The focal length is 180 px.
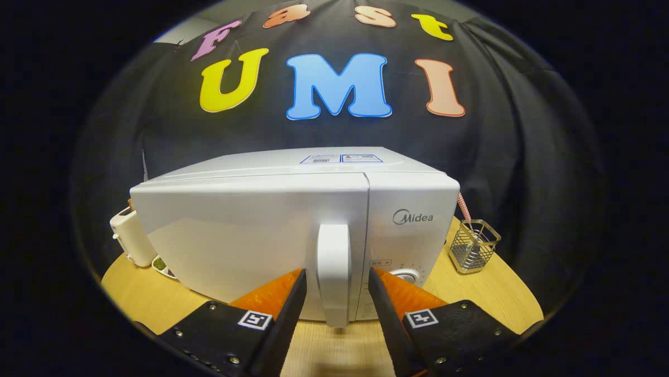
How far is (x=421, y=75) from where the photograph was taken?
46.8 cm

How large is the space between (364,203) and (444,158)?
1.857 feet

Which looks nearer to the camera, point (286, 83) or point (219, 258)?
point (219, 258)

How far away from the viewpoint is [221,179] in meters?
0.123

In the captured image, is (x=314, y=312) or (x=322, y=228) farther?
(x=314, y=312)

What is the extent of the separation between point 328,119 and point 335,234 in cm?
52.0

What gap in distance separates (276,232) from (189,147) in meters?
0.749

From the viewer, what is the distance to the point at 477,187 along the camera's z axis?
502 mm

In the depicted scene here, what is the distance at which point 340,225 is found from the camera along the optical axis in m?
0.115

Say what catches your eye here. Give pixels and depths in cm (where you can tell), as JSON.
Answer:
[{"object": "wooden table", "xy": [496, 292]}, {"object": "microwave", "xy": [290, 214], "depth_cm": 11.3}]

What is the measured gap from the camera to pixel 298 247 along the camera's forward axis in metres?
0.123

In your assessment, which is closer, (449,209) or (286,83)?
(449,209)

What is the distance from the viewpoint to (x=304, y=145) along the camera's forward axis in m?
0.570

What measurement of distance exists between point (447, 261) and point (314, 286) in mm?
317

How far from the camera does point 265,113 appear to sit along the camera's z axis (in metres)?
0.539

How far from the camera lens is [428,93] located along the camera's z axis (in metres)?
0.486

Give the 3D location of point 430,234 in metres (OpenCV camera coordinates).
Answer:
(0.070, 0.038, 0.116)

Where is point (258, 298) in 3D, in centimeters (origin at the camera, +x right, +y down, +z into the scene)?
(-4.6, 7.3, 8.3)
